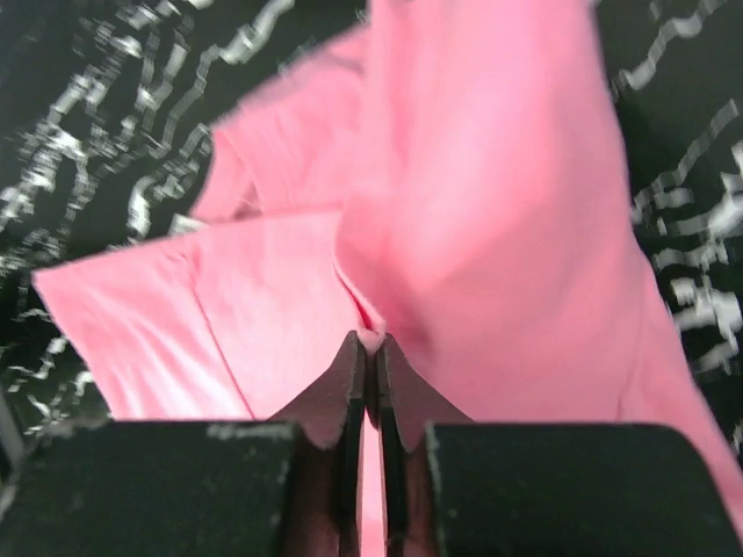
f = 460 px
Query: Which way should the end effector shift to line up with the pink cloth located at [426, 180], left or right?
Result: Right.
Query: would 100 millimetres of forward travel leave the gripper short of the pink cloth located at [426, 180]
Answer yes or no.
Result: No.
